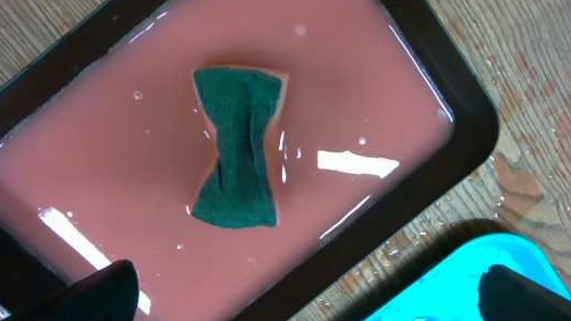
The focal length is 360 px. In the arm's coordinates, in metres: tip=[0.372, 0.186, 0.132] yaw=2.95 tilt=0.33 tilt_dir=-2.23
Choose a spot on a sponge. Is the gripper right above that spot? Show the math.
Sponge: at (239, 90)
Spot straight below the gripper: (275, 175)
Error right in the picture ≈ -0.021 m
Error up in the picture ≈ 0.052 m
Picture right, in the arm's axes = (cos(yaw), sin(yaw)) = (cos(2.95), sin(2.95)) = (-0.982, 0.190)
Picture up, in the arm's axes = (-sin(yaw), cos(yaw)) = (-0.190, -0.982)
Move = error right × picture right + error up × picture up = -0.021 × (-0.982, 0.190) + 0.052 × (-0.190, -0.982) = (0.011, -0.055) m
Goal = tip + move = (0.372, 0.186) + (0.011, -0.055) = (0.383, 0.131) m
Distance to move = √(0.011² + (-0.055)²) = 0.056 m
Lined up (within 0.02 m)? 0.056 ≥ 0.02, so no
